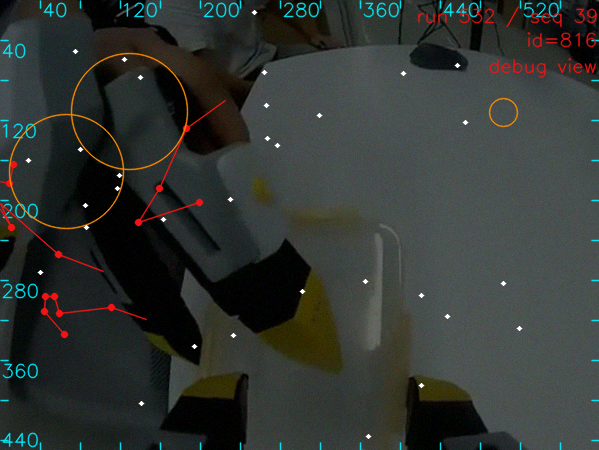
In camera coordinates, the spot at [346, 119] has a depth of 30.7 centimeters.
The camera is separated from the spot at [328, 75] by 38.0 centimeters.
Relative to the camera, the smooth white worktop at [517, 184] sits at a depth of 20.2 centimeters.
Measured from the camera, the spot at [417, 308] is 18.0 centimeters away.
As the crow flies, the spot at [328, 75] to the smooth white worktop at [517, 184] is 32.8 centimeters.
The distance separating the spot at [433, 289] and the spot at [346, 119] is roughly 23.0 centimeters.
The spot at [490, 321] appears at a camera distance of 15.4 centimeters.
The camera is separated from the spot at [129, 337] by 21.2 centimeters.
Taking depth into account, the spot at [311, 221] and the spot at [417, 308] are 12.4 centimeters apart.
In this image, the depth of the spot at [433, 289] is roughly 18.3 centimeters.
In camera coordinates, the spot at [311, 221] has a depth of 24.5 centimeters.
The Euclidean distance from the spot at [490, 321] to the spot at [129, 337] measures 34.5 centimeters.
